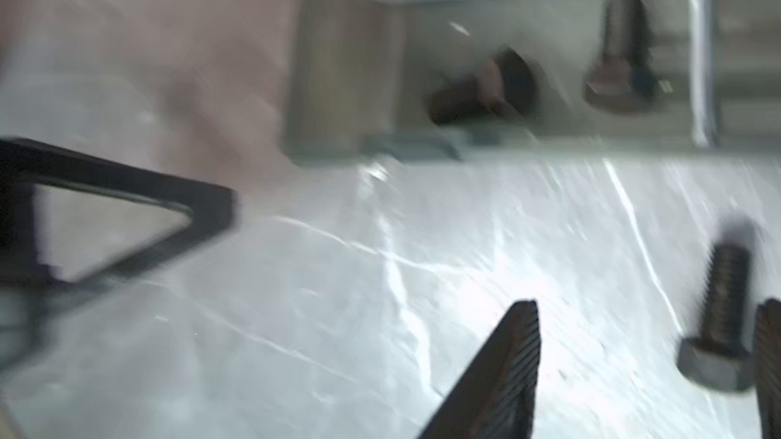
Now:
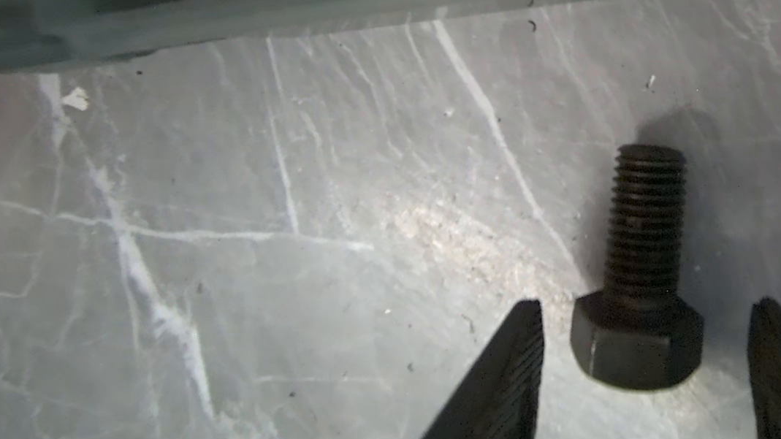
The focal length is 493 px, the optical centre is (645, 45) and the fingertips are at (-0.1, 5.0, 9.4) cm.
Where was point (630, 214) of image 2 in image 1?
[717, 284]
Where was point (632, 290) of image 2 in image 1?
[718, 328]
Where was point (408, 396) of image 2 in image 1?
[556, 394]
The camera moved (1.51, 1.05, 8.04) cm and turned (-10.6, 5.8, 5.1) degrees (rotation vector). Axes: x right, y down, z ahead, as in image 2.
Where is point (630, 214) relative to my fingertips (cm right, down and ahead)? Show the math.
Same point in image 1: (717, 284)
Lens distortion: small
Corrected for the turn = (717, 284) rotated by (10.6, -5.8, -5.1) degrees = (679, 173)
Parallax in x = 679 - 630 = 49 px
Pixels from centre = 679 - 645 = 34 px
Depth = (focal length × move right - pixels from centre × move ahead) / parallax = (493 × 1.51 - 34 × 8.04) / 49 = (744.43 - 273.36) / 49 = 471.07 / 49 = 9.6 cm
Right of the camera ≈ -0.3 cm
Down from the camera ≈ 3.1 cm
From the fingertips = (right, down, depth) - fingertips = (-0.3, 3.1, 9.6) - (-0.1, 5.0, 9.4) = (-0.2, -1.9, 0.2) cm
Between the fingers? maybe
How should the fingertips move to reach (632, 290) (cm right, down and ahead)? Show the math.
Same point in image 1: (718, 328)
Lens distortion: small, but non-square pixels can throw off triangulation
Depth by eye ≈ 9.4 cm
Right of the camera ≈ -0.3 cm
Down from the camera ≈ 4.4 cm
From the fingertips = (right, down, depth) - fingertips = (-0.3, 4.4, 9.4) - (-0.1, 5.0, 9.4) = (-0.2, -0.6, 0.0) cm
Between the fingers? yes
